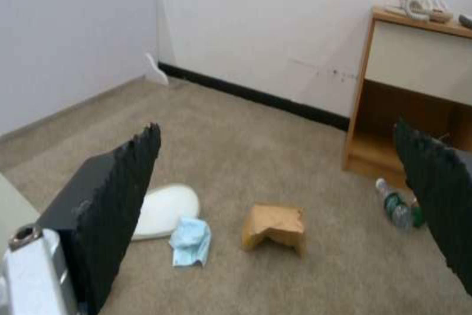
The width across the light-blue cloth located at (191, 239) works out to one hundred millimetres.
Straight-line distance, the white slipper located at (166, 209) to the light-blue cloth located at (191, 239): one hundred eight millimetres.
